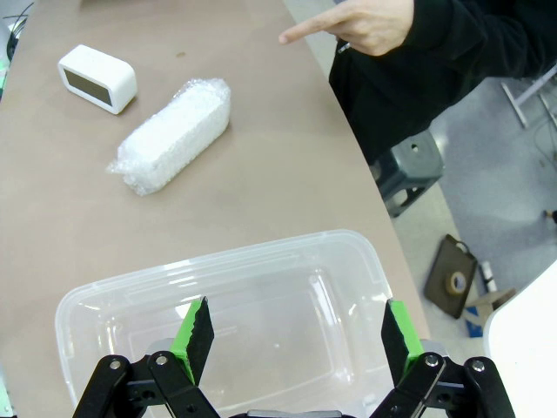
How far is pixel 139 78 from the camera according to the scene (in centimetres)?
44.6

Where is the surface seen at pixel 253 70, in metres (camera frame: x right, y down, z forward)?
(-0.043, -0.246, 0.496)

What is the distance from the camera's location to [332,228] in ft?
1.407

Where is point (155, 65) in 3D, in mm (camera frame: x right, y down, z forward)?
(-208, -251, 461)

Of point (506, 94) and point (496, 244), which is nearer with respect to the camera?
point (496, 244)

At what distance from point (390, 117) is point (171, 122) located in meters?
0.457

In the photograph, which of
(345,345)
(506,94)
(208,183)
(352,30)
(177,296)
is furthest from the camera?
(506,94)

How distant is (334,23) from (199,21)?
36.6 cm

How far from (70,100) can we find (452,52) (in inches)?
22.05

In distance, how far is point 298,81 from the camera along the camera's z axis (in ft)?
1.667

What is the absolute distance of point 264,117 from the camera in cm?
46.6

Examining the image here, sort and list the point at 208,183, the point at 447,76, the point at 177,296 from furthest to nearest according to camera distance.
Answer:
the point at 447,76 > the point at 208,183 > the point at 177,296

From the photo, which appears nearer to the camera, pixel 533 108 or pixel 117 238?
pixel 117 238

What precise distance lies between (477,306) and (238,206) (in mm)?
1491

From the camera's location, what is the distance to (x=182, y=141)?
1.153 feet

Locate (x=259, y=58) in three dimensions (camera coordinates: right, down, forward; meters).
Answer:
(-0.034, -0.275, 0.509)

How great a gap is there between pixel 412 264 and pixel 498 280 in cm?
73.2

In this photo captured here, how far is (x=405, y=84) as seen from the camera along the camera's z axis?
0.528 m

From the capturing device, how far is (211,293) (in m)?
0.365

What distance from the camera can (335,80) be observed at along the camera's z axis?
0.670 metres

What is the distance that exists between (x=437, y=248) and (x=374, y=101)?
1187 mm

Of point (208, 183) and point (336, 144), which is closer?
point (208, 183)

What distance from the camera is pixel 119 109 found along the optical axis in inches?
16.00
